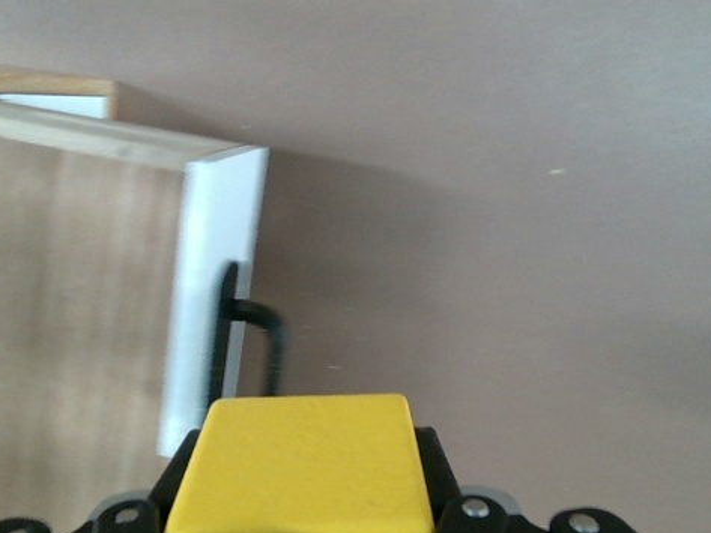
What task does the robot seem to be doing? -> Opening or closing a drawer or cabinet door.
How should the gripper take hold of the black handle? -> Grip it firmly and pull steadily.
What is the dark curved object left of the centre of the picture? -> It is a black handle on the edge of a white-fronted drawer or door.
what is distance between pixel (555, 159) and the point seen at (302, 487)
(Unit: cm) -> 32.6 centimetres
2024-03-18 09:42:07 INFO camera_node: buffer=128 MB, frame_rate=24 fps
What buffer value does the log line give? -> 128 MB
